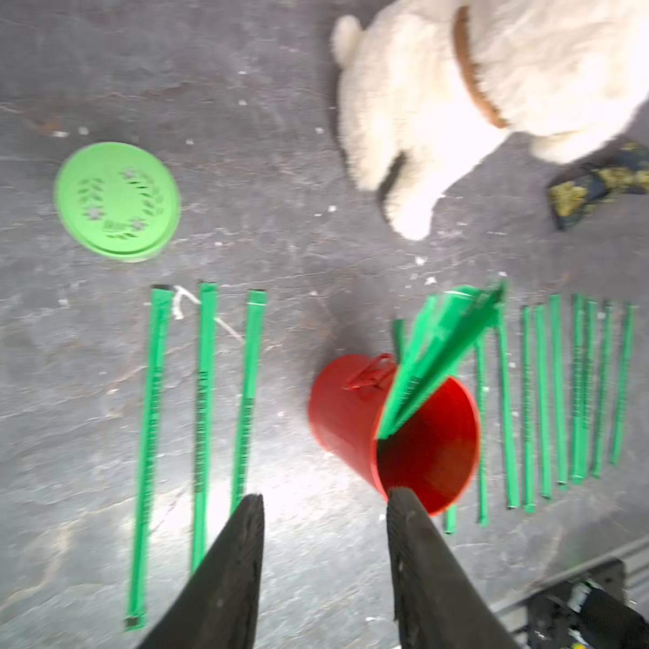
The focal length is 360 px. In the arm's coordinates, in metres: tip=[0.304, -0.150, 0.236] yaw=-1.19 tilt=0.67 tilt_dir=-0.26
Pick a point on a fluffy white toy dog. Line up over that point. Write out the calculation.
Fluffy white toy dog: pixel (452, 77)
Spot straight below the gripper: (210, 391)
Gap right in the image ~ 0.147 m
Gap up in the image ~ 0.215 m
Image right, in the arm's axes = (cos(yaw), sin(yaw)) = (cos(-1.19), sin(-1.19)) = (0.372, -0.928)
Image up, in the arm's axes = (-sin(yaw), cos(yaw)) = (0.928, 0.372)
Move = gap right * image right + gap up * image up = 0.147 * (0.372, -0.928) + 0.215 * (0.928, 0.372) = (0.254, -0.056) m
Goal = tip + move = (0.304, -0.150) + (0.254, -0.056) = (0.558, -0.206) m
Distance to move = sqrt(0.254**2 + (-0.056)**2) = 0.260 m
Lined up already (within 0.02 m)? 0.260 >= 0.02, so no
